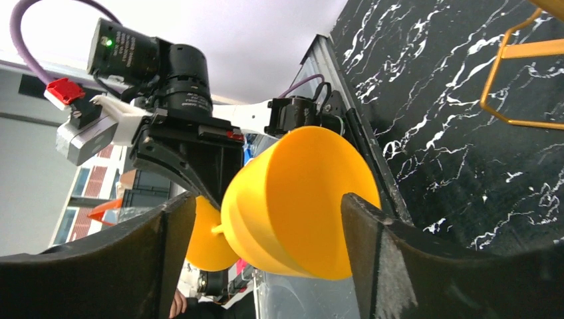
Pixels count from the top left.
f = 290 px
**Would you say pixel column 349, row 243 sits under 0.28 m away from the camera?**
Yes.

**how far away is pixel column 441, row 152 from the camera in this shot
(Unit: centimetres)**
The camera is 36.2 cm from pixel column 441, row 152.

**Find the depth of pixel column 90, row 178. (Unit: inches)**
Pixel column 90, row 178 sits about 103.6 in away.

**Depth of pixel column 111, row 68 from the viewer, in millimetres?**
275 mm or so.

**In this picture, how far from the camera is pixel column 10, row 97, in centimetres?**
Looks like 271.4 cm.

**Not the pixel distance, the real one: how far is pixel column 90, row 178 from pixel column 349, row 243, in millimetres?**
Best guess: 3084 mm.

